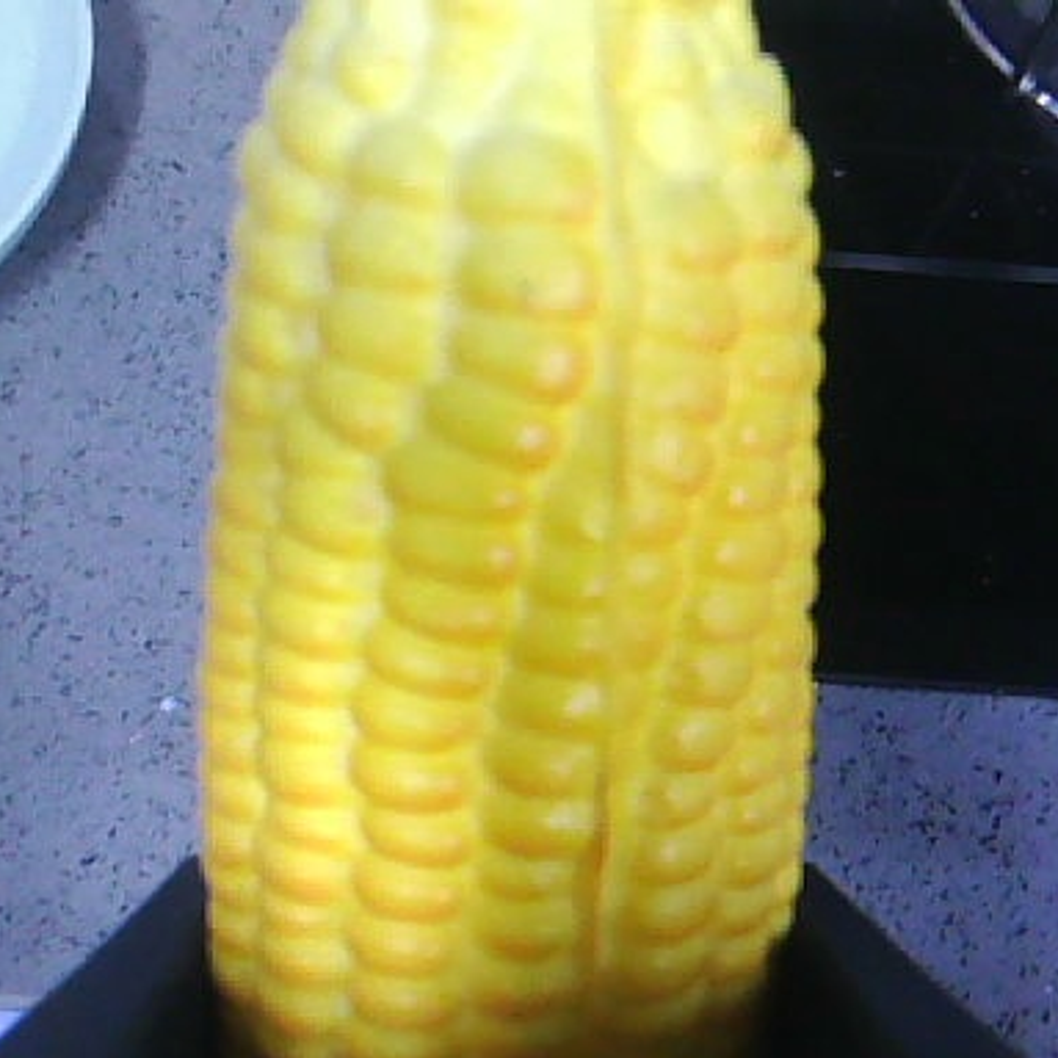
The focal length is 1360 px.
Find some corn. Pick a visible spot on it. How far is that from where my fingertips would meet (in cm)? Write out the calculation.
Where the fingertips would meet: at (509, 957), depth ≈ 12.0 cm
Corn: at (515, 495), depth ≈ 8.3 cm
Forward = object depth − fingertip depth = 8.3 − 12.0 = -3.7 cm
Right of the fingertips ≈ 0.0 cm
Down from the fingertips ≈ -3.8 cm
Straight-line distance = √(forward² + right² + down²) = √((-3.7)² + 0.0² + (-3.8)²) = 5.3 cm
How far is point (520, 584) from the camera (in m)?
0.084
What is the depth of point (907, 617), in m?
0.329
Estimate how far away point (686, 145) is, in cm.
8.4
